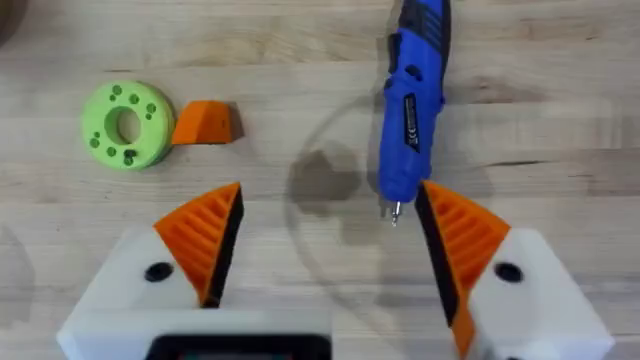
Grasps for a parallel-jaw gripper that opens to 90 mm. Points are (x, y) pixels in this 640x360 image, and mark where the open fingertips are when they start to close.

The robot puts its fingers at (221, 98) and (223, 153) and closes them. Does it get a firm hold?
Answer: No

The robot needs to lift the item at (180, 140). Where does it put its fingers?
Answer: [[195, 98], [198, 153]]

